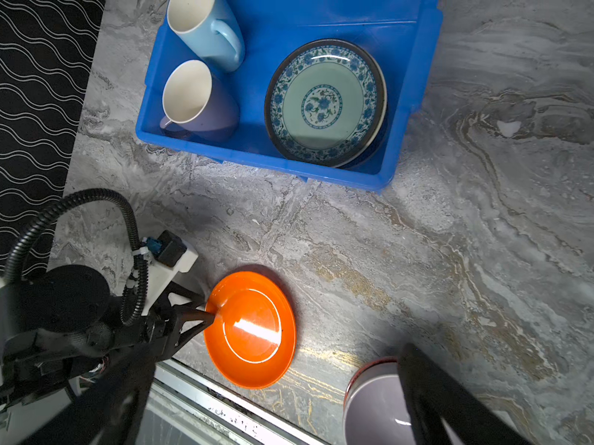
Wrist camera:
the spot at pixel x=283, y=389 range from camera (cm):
35.4
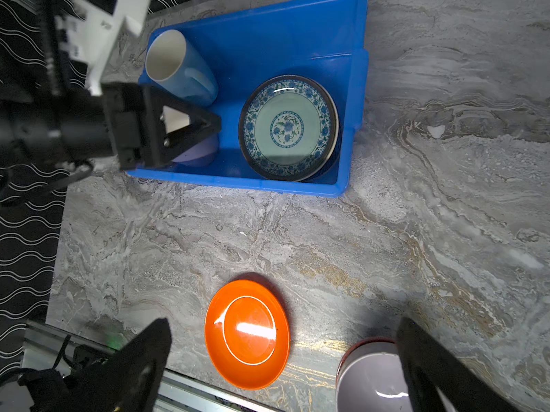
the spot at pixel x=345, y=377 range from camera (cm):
24.9
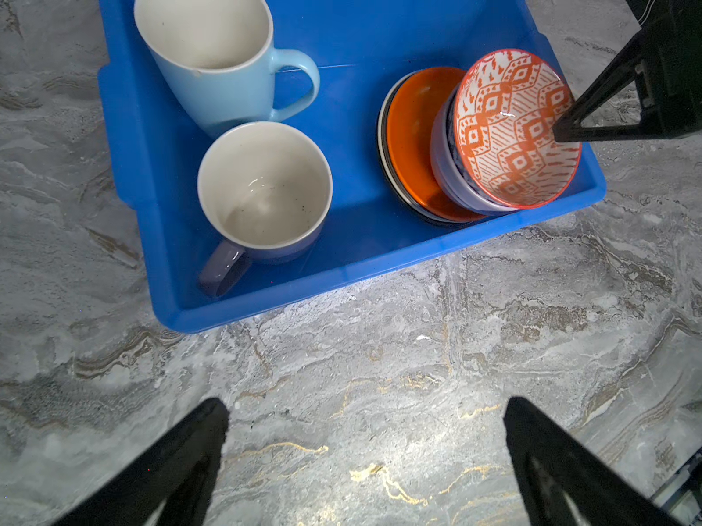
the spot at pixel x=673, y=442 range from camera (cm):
32.3
